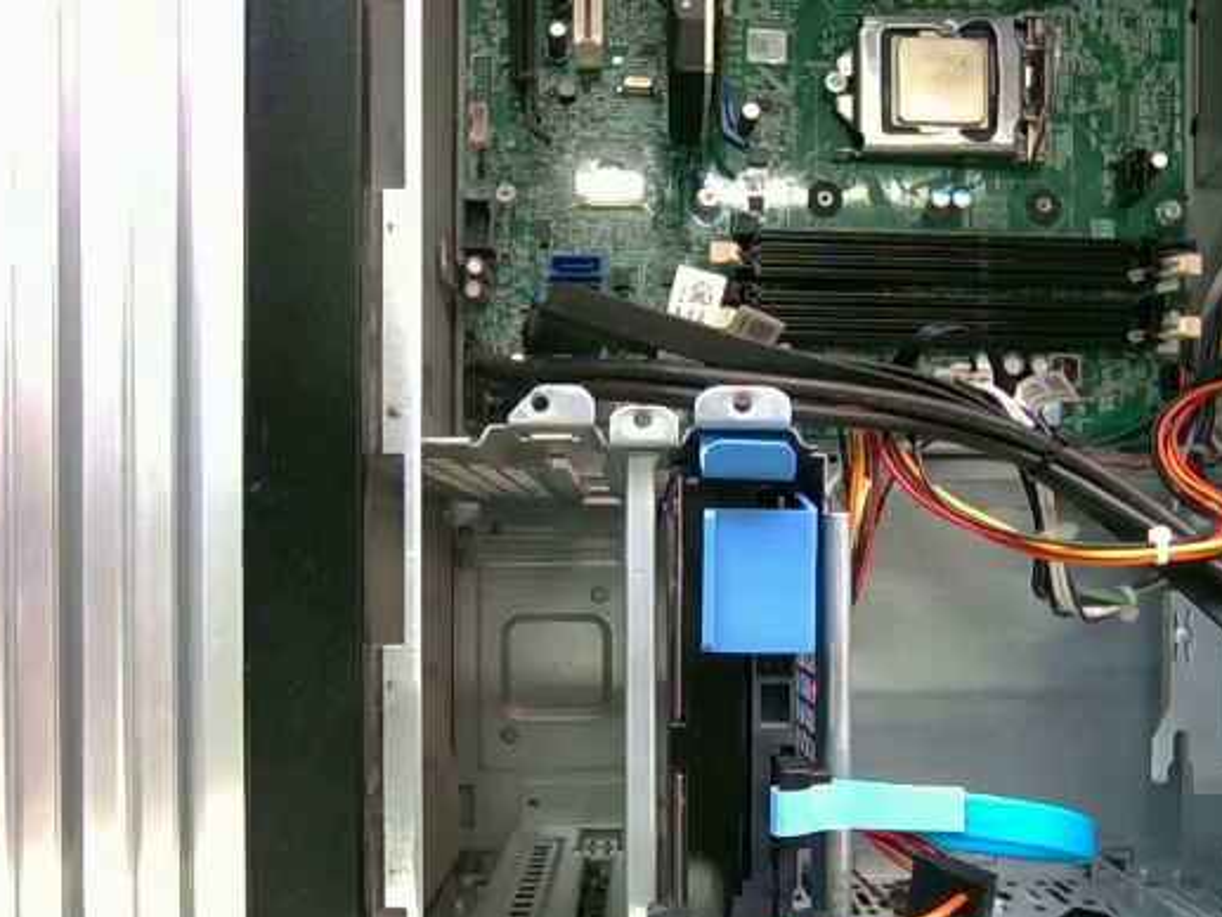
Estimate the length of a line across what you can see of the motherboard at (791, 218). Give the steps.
Physical span ≈ 24.1 cm
Edge pixels: (464, 218), (1183, 218)
Span in pixels = 1183 − 464 = 719 px
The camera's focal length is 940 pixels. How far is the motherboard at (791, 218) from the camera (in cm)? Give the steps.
Depth = focal length × physical span ÷ span in pixels = 940 × 24.1 ÷ 719 = 31.5 cm
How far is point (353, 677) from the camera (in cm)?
14.9
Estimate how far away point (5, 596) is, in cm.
31.5
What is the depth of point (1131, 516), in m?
0.244
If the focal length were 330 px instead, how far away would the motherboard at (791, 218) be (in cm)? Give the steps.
Depth = focal length × physical span ÷ span in pixels = 330 × 24.1 ÷ 719 = 11.1 cm
